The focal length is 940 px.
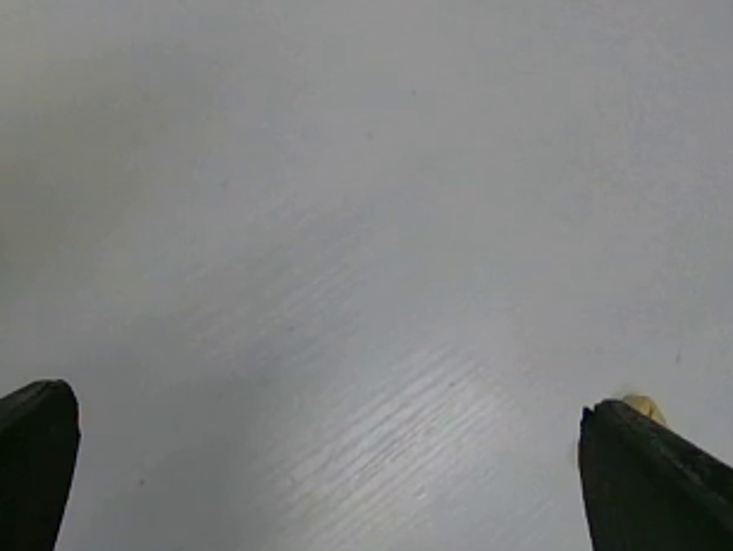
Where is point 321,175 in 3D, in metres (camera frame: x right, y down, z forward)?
(-0.014, -0.031, 0.299)

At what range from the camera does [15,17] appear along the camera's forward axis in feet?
0.828

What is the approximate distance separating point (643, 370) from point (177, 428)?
0.194 m

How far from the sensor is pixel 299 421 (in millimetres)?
289

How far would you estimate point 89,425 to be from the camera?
25.5 cm

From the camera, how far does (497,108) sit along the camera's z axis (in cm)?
34.0

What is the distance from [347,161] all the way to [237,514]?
11.6 centimetres

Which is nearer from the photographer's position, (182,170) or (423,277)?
(182,170)

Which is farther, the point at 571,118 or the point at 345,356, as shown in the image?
the point at 571,118

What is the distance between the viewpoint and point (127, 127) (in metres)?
0.267

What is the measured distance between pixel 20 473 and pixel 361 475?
0.182 metres

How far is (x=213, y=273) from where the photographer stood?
0.277 metres

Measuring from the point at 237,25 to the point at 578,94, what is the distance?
14.2 cm

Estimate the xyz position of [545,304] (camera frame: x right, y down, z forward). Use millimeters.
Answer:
(66, 11, 346)

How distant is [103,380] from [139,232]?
4.3 centimetres

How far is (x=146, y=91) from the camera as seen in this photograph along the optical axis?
0.270m

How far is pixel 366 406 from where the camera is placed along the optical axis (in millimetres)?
303

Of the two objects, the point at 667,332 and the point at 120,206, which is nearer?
the point at 120,206

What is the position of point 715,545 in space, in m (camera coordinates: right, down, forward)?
(0.035, 0.027, 0.092)

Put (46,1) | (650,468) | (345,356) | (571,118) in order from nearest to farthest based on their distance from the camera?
(650,468), (46,1), (345,356), (571,118)

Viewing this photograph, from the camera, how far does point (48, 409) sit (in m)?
0.139

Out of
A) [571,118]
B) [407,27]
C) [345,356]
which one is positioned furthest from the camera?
[571,118]

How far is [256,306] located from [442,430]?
0.265ft
